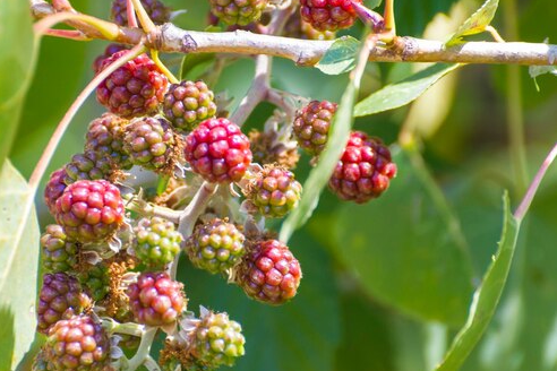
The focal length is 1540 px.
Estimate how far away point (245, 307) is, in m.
0.438
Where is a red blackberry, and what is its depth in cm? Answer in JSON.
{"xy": [362, 170], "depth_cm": 32.6}
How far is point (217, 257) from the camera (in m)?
0.302
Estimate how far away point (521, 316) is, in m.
0.432
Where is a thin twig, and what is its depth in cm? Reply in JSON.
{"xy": [74, 111], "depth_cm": 30.8}
